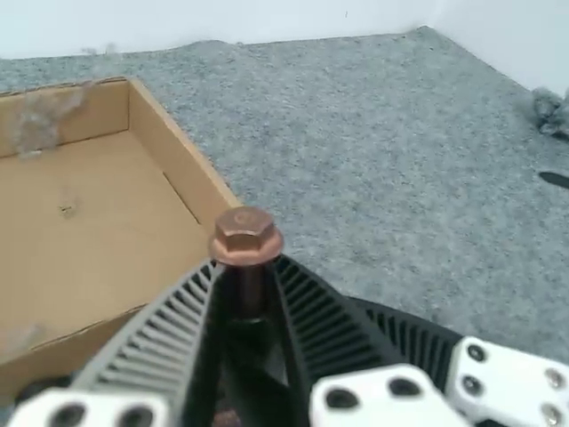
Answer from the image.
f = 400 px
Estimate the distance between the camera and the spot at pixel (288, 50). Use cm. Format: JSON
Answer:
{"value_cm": 43.0}
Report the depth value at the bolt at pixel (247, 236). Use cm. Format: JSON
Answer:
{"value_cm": 11.5}
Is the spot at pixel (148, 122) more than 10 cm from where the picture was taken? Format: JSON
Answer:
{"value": true}
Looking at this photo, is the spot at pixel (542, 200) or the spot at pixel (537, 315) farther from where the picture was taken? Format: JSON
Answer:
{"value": "spot at pixel (542, 200)"}
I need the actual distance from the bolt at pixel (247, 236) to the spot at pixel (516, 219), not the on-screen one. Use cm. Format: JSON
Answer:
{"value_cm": 25.8}
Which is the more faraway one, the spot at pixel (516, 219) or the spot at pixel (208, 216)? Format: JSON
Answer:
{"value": "spot at pixel (516, 219)"}
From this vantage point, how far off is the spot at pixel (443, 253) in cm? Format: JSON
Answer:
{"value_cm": 25.5}
